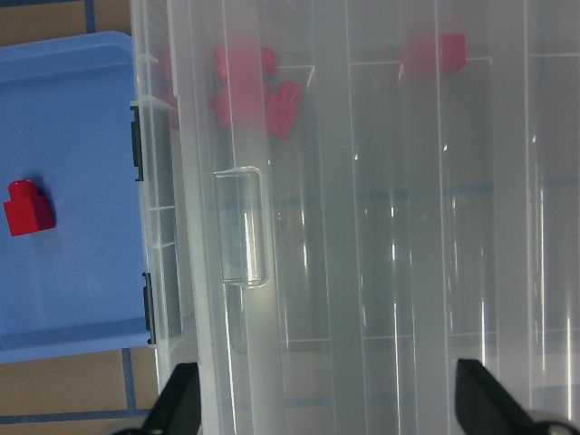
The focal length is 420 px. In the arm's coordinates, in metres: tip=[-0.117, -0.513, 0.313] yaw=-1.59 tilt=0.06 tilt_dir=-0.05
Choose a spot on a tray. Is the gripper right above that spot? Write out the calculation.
Tray: pixel (73, 282)
Going straight down, the gripper lands at: (305, 257)
Error right in the image ≈ -0.264 m
Error up in the image ≈ -0.023 m
Image right, in the arm's axes = (cos(yaw), sin(yaw)) = (cos(-1.59), sin(-1.59)) = (-0.019, -1.000)
Image up, in the arm's axes = (-sin(yaw), cos(yaw)) = (1.000, -0.019)
Move = error right · image right + error up · image up = -0.264 · (-0.019, -1.000) + (-0.023) · (1.000, -0.019) = (-0.018, 0.264) m
New position = tip + move = (-0.117, -0.513) + (-0.018, 0.264) = (-0.135, -0.249) m
Distance to move = √((-0.018)² + 0.264²) = 0.265 m
Lined up (within 0.02 m)? 0.265 ≥ 0.02, so no
